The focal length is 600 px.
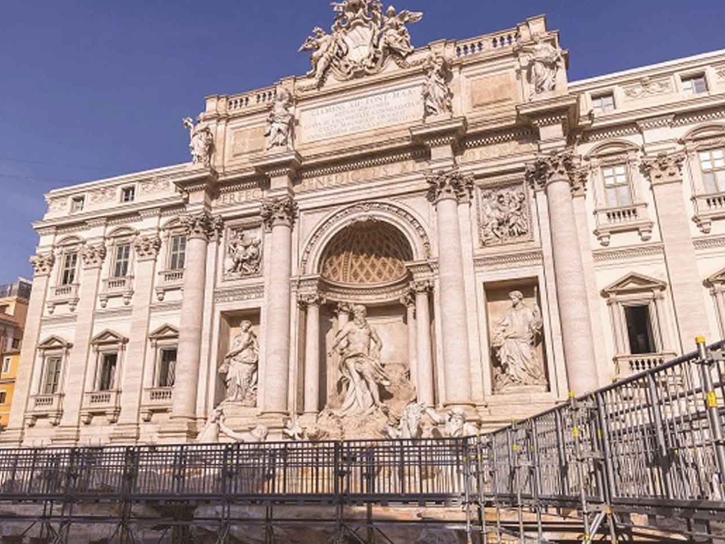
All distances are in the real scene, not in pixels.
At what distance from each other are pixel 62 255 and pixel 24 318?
18.5 metres

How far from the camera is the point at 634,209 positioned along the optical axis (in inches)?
802

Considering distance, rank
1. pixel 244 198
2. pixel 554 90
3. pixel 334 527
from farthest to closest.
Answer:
pixel 244 198, pixel 554 90, pixel 334 527

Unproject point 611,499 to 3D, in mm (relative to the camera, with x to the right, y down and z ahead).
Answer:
(2330, 2132, 5736)

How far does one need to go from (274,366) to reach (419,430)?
20.4 feet

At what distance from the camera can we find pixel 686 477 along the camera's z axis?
4885mm

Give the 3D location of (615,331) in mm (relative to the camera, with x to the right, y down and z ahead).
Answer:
(8046, 1883, 19459)

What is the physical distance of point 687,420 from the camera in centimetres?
511

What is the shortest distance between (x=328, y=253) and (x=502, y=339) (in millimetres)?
7390

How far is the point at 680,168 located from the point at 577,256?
486 centimetres

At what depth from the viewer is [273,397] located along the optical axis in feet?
68.5

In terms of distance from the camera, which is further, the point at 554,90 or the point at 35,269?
the point at 35,269

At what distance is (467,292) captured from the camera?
2039 centimetres

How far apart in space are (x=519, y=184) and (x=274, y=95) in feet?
36.6

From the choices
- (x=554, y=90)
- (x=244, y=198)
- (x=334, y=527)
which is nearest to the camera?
(x=334, y=527)

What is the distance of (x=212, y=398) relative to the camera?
22483mm

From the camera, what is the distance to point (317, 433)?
19740 millimetres

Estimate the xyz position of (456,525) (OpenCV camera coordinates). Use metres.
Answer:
(1.92, 5.17, 12.37)

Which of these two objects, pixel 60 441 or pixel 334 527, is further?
pixel 60 441

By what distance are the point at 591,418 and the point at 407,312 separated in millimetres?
16235

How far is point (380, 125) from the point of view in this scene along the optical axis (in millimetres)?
23713

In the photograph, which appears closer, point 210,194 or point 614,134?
point 614,134

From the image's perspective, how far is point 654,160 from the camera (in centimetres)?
2065
